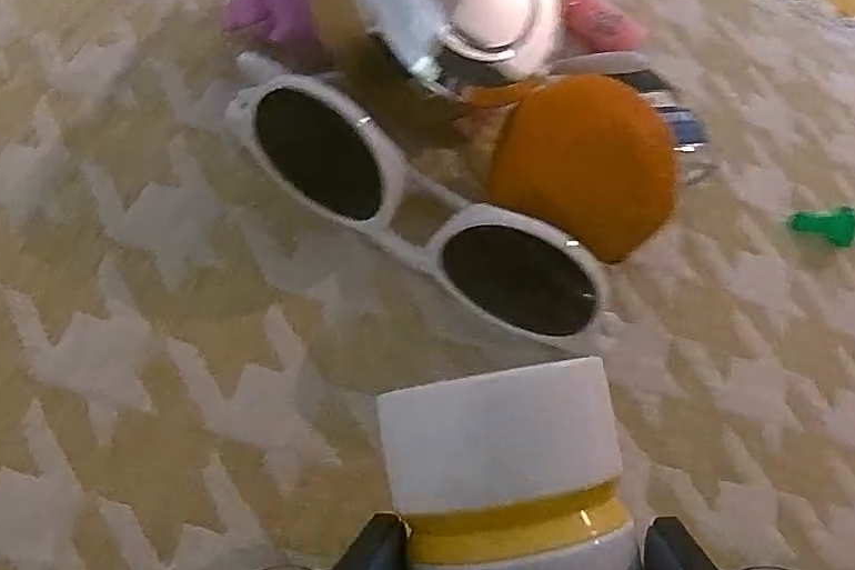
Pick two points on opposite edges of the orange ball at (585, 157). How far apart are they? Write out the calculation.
Physical span ≈ 5.2 cm
Endpoints: (509, 117), (674, 204)
Span in the image = √((674 - 509)² + (204 - 117)²) = 187 px
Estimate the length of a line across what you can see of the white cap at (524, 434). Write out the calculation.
Physical span ≈ 4.0 cm
Endpoints: (384, 460), (613, 418)
Span in the image = √((613 - 384)² + (460 - 418)²) = 233 px
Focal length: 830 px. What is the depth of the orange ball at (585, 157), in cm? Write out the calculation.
Depth = focal length · physical span / span in the image = 830 · 5.2 / 187 = 23.1 cm
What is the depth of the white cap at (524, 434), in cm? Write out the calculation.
Depth = focal length · physical span / span in the image = 830 · 4.0 / 233 = 14.2 cm
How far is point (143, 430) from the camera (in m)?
0.181
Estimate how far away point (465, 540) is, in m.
0.133
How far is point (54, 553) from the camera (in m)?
0.161
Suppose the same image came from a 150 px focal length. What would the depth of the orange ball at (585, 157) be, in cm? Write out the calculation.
Depth = focal length · physical span / span in the image = 150 · 5.2 / 187 = 4.2 cm
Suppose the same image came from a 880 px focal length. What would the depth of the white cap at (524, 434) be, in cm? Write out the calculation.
Depth = focal length · physical span / span in the image = 880 · 4.0 / 233 = 15.1 cm
